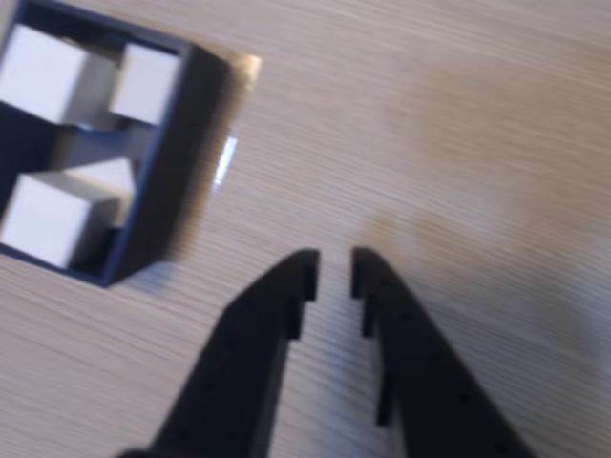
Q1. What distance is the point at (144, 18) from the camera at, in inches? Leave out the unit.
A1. 6.4

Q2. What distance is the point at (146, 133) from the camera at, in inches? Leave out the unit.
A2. 6.2

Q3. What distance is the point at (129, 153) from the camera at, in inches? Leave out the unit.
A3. 6.3

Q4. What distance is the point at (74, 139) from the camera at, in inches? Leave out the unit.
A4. 6.4

